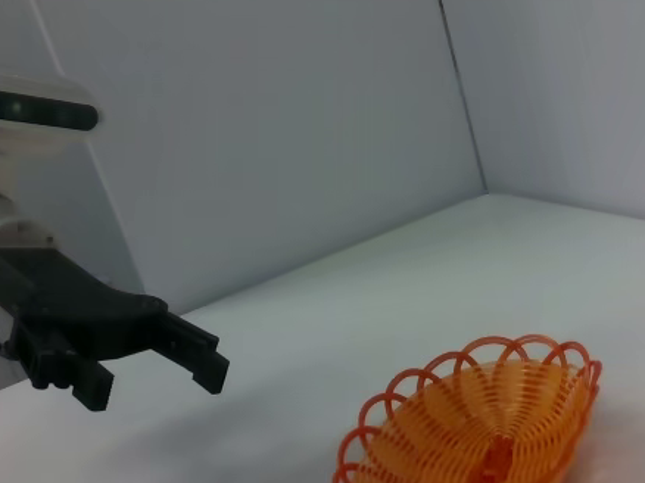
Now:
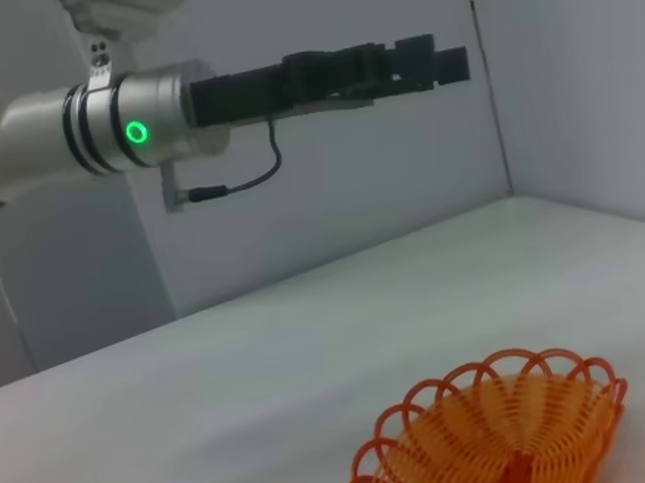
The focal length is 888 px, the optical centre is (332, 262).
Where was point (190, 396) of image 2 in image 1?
[176, 396]
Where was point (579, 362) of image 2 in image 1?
[555, 347]
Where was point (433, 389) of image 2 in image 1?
[415, 378]
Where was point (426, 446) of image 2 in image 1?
[409, 434]
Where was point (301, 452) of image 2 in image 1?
[287, 445]
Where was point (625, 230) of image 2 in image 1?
[597, 222]
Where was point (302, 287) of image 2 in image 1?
[284, 287]
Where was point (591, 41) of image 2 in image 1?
[560, 39]
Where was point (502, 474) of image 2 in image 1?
[484, 458]
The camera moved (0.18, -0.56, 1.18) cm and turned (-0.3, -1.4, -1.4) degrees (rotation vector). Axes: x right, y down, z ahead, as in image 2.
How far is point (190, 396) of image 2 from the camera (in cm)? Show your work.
Match in image 1: (176, 396)
Lens distortion: small
Corrected for the turn = (176, 396) rotated by (0.3, 1.4, 1.4) degrees = (195, 387)
Disparity in y = 387 - 396 = -9 px, too small to triangulate
Estimated depth: about 68.7 cm
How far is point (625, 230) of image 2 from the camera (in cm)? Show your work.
Match in image 1: (597, 222)
Lens distortion: small
Corrected for the turn = (597, 222) rotated by (0.3, 1.4, 1.4) degrees = (622, 224)
Disparity in y = 224 - 230 = -6 px, too small to triangulate
Estimated depth: about 77.4 cm
